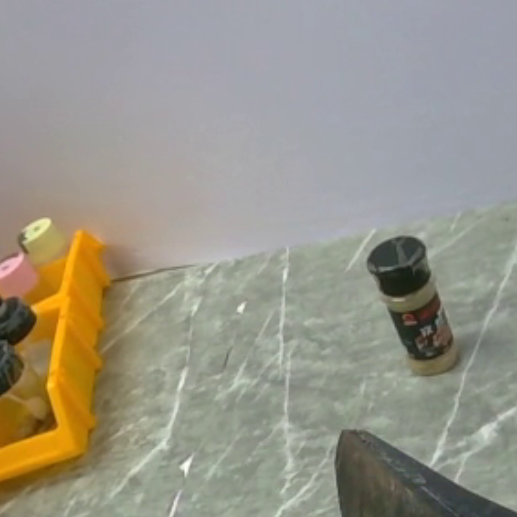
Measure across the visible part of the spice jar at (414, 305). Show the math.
Real span ≈ 3.4 cm
Endpoints: (391, 313), (438, 298)
Apparent span = sqrt((438 - 391)^2 + (313 - 298)^2) = 49 px
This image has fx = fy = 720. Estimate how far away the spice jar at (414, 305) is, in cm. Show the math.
Depth = focal length * real span / apparent span = 720 * 3.4 / 49 = 50.0 cm
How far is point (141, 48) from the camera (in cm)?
67.6
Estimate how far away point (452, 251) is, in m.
0.638
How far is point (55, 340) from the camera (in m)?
0.696
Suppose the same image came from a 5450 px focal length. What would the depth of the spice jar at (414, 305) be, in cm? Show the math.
Depth = focal length * real span / apparent span = 5450 * 3.4 / 49 = 378.2 cm
